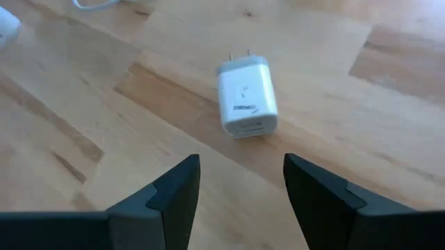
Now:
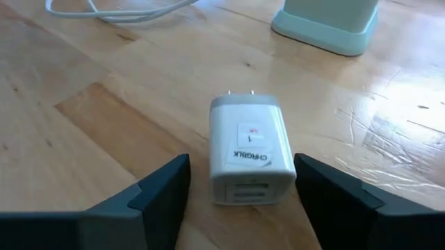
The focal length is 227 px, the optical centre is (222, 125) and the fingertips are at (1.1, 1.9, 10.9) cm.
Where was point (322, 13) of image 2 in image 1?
out of view
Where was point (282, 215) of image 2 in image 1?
[278, 138]
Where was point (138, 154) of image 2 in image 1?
[179, 113]
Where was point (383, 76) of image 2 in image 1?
out of view
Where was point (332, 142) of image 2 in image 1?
[324, 76]
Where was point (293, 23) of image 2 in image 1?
out of view
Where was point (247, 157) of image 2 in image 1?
[242, 109]
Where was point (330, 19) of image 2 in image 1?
out of view
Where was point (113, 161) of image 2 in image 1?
[165, 121]
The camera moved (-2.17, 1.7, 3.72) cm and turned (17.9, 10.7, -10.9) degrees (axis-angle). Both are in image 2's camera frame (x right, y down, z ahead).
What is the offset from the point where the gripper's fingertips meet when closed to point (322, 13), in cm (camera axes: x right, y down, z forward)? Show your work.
Same point in image 1: out of view, so can't triangulate
Depth ≈ 17.0 cm
Right of the camera ≈ 7.6 cm
Down from the camera ≈ -8.5 cm
Offset = (right, down, depth) - fingertips = (7.6, -8.5, 17.0) - (1.1, 1.9, 10.9) = (6.5, -10.4, 6.1) cm
Would the fingertips close on that exact spot? no
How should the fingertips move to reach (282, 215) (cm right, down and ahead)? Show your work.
Same point in image 1: (278, 138)
Lens distortion: small
Corrected for the turn = (278, 138) rotated by (-17.9, -10.7, 10.9) degrees = (226, 218)
Disparity in x = 226 - 282 = -56 px
Pixels from centre = 226 - 222 = 4 px
Depth = (focal length · move right - pixels from centre · move ahead) / disparity = (227 · (-2.17) - 4 · 3.72) / (-56) = (-492.59 - 14.88) / (-56) = -507.47 / (-56) = 9.1 cm
Right of the camera = (x - centre x) · depth / focal length = (282 - 222) · 9.1 / 227 = 2.4 cm
Down from the camera = (y - centre y) · depth / focal length = (215 - 125) · 9.1 / 227 = 3.6 cm
Offset = (right, down, depth) - fingertips = (2.4, 3.6, 9.1) - (1.1, 1.9, 10.9) = (1.3, 1.7, -1.8) cm
Would the fingertips close on that exact spot? maybe
